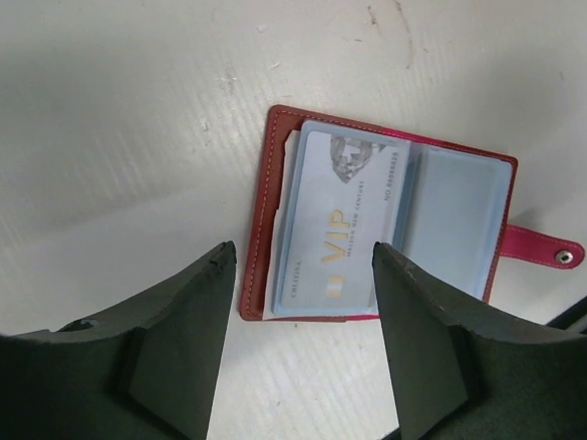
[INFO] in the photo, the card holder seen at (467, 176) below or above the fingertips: above
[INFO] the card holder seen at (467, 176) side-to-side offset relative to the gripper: 91 mm right
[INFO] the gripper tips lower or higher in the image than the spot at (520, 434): higher
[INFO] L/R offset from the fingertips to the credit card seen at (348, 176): 22 mm right
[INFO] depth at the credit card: 195 mm
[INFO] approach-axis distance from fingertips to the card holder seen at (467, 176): 70 mm
